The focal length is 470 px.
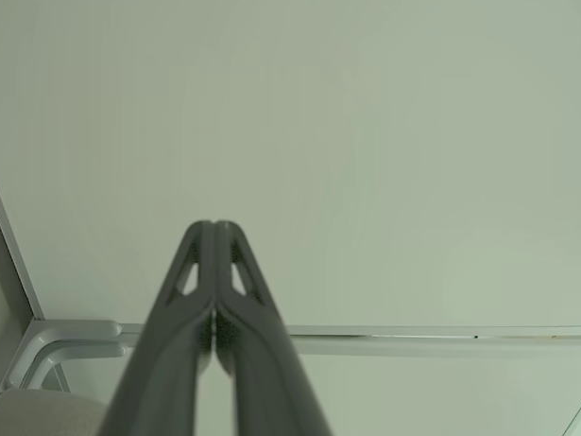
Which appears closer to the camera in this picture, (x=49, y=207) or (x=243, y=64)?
(x=243, y=64)

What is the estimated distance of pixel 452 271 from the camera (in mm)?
859

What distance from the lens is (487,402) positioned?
1.057 meters

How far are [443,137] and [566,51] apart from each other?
0.170 meters

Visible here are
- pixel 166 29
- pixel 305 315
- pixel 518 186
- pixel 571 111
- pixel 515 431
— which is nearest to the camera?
pixel 166 29

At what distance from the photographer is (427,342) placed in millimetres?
956

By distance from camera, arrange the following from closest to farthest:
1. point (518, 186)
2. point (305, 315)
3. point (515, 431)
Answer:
point (518, 186) < point (305, 315) < point (515, 431)

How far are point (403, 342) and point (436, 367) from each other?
3.65 inches

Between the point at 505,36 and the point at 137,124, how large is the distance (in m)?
0.491

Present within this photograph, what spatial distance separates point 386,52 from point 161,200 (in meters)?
0.392

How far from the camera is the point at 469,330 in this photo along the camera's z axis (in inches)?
37.56

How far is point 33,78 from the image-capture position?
0.596m

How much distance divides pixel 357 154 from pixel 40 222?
53.4 centimetres

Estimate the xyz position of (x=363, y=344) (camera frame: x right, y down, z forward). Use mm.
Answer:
(139, 246, 948)

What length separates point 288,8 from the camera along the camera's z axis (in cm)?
57.9

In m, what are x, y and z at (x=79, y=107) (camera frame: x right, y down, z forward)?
(-0.301, -0.162, 0.626)

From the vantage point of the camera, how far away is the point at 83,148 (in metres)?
0.666

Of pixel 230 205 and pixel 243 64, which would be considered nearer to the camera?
pixel 243 64

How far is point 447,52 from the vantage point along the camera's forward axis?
62.5 centimetres

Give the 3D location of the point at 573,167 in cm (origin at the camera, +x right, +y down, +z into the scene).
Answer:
(39.8, -7.2, 73.2)

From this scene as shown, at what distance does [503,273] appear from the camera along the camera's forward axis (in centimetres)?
86.1

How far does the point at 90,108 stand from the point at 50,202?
194mm

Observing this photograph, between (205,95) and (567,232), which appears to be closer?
(205,95)
